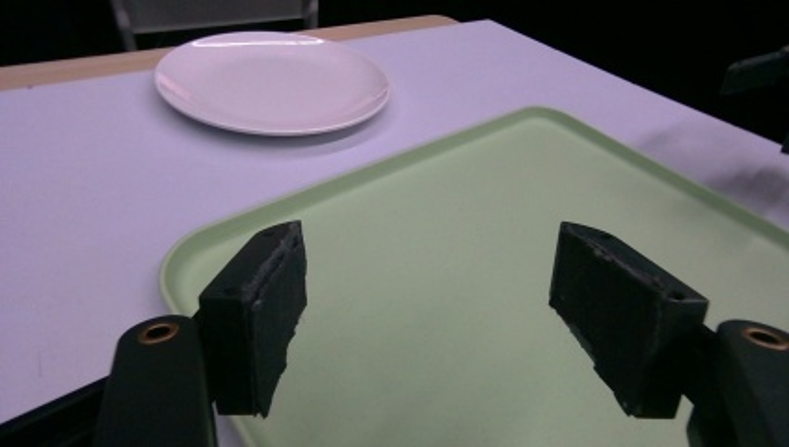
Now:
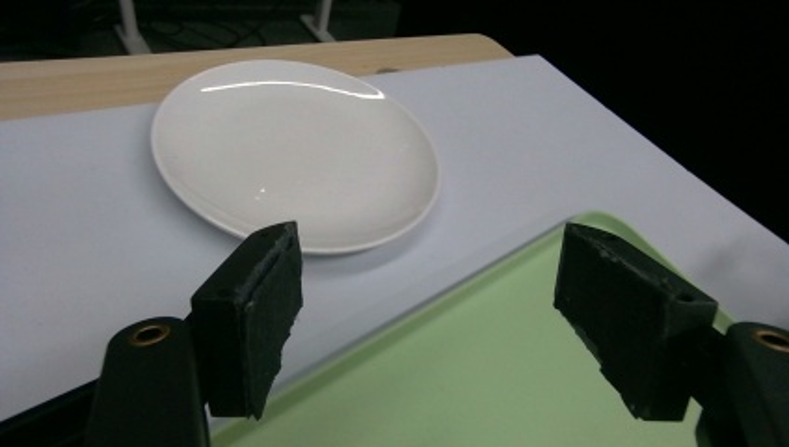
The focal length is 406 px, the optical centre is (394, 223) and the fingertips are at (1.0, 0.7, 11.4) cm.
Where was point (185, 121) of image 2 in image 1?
[181, 70]
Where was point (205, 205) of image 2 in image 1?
[201, 113]
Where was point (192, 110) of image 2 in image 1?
[186, 63]
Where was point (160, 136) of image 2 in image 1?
[163, 81]
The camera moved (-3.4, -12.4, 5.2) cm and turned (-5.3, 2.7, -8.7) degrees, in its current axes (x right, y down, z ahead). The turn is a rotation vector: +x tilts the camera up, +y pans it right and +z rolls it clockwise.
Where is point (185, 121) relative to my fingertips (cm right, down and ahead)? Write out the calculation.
In image 1: (181, 70)
Lens distortion: small
Without the rotation = (181, 70) rotated by (5.3, -2.7, 8.7) degrees = (176, -14)
Shift in y = -14 - 121 = -135 px
Pixels from centre = -14 - 223 = -237 px
Depth = (focal length * move down - pixels from centre * move ahead) / shift = (406 * (-12.4) - (-237) * 5.2) / (-135) = (-5034.4 - (-1232.4)) / (-135) = -3802 / (-135) = 28.2 cm
Right of the camera ≈ -14.8 cm
Down from the camera ≈ -7.1 cm
From the fingertips = (right, down, depth) - fingertips = (-14.8, -7.1, 28.2) - (1.0, 0.7, 11.4) = (-15.8, -7.8, 16.8) cm
If I closed now, would that point be between the fingertips? no
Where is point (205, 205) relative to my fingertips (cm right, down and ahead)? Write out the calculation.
In image 1: (201, 113)
Lens distortion: small
Without the rotation = (201, 113) rotated by (5.3, -2.7, 8.7) degrees = (193, 37)
Shift in y = 37 - 205 = -168 px
Pixels from centre = 37 - 223 = -186 px
Depth = (focal length * move down - pixels from centre * move ahead) / shift = (406 * (-12.4) - (-186) * 5.2) / (-168) = (-5034.4 - (-967.2)) / (-168) = -4067.2 / (-168) = 24.2 cm
Right of the camera = (x - centre x) * depth / focal length = (205 - 394) * 24.2 / 406 = -11.3 cm
Down from the camera = (y - centre y) * depth / focal length = (205 - 223) * 24.2 / 406 = -1.1 cm
From the fingertips = (right, down, depth) - fingertips = (-11.3, -1.1, 24.2) - (1.0, 0.7, 11.4) = (-12.3, -1.8, 12.8) cm
If I closed now, would that point be between the fingertips? no
